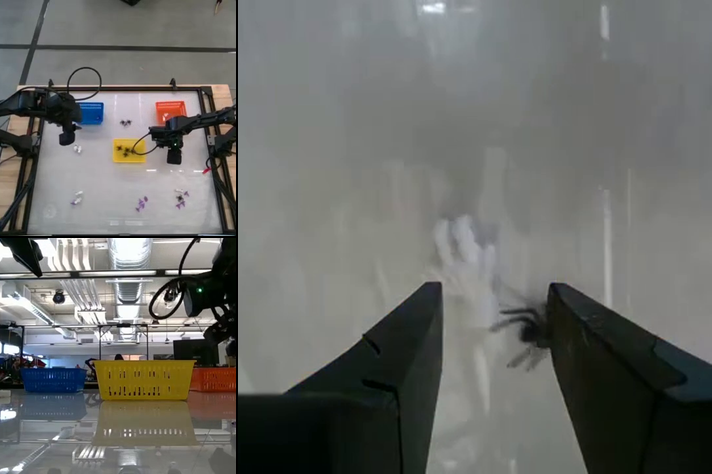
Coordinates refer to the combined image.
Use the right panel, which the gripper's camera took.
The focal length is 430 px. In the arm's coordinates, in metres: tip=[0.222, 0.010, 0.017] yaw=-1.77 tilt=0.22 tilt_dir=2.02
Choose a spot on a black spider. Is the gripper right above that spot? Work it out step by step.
Black spider: at (522, 333)
Where the gripper would land: (514, 257)
Error right in the picture: about 0.004 m
Error up in the picture: about -0.032 m
Picture right, in the arm's axes = (cos(yaw), sin(yaw)) = (cos(-1.77), sin(-1.77)) = (-0.198, -0.980)
Picture up, in the arm's axes = (-sin(yaw), cos(yaw)) = (0.980, -0.198)
Move = error right * picture right + error up * picture up = 0.004 * (-0.198, -0.980) + (-0.032) * (0.980, -0.198) = (-0.032, 0.002) m
Goal = tip + move = (0.222, 0.010) + (-0.032, 0.002) = (0.190, 0.012) m
Length of the move = sqrt((-0.032)^2 + 0.002^2) = 0.032 m
Lined up (within 0.02 m)? 0.032 >= 0.02, so no
